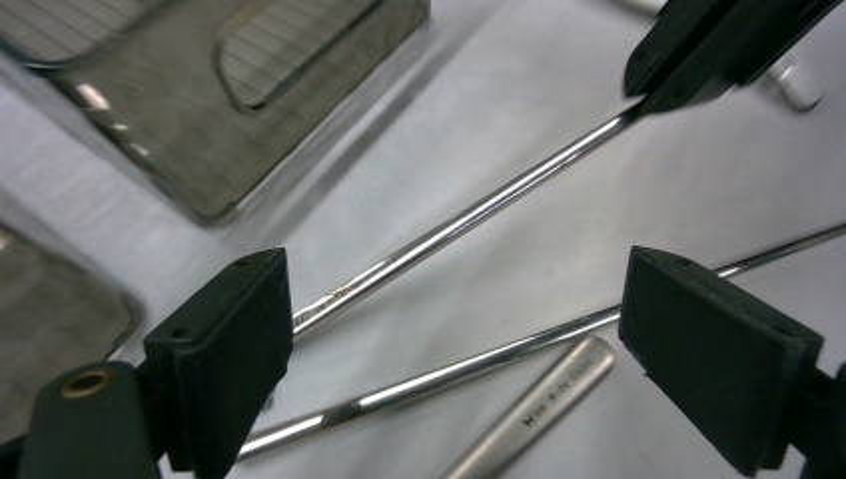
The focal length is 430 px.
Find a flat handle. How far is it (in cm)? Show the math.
Pixel: (543, 414)
Opposite edges: (517, 403), (544, 429)
Span in pixels = √((544 - 517)² + (429 - 403)²) = 37 px
Actual span ≈ 1.1 cm
Depth = focal length × actual span / span in pixels = 430 × 1.1 / 37 = 12.8 cm
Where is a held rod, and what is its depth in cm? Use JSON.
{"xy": [469, 214], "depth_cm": 16.4}
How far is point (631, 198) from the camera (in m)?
0.17
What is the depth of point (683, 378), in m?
0.08
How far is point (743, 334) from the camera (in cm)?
6.7
